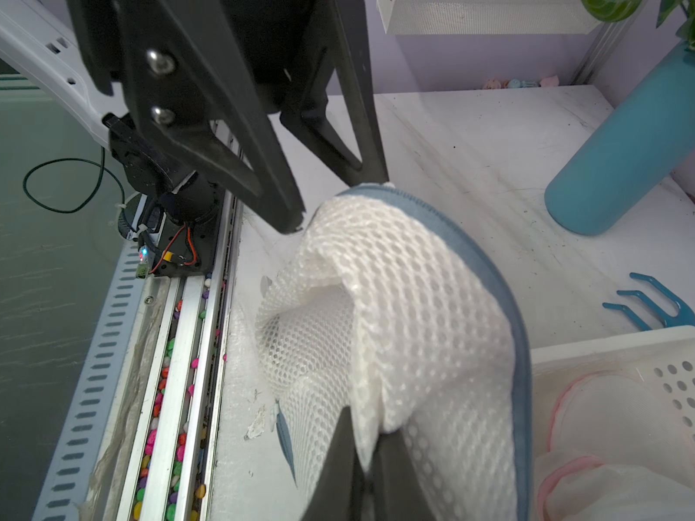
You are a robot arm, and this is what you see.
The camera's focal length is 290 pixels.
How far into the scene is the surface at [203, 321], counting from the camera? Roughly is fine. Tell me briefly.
It's 37 cm away.

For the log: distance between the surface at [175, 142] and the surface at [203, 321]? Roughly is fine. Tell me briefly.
Somewhere around 30 cm.

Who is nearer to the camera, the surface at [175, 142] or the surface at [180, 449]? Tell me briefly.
Looks like the surface at [175, 142].

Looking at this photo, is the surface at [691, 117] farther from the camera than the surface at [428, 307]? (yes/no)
yes

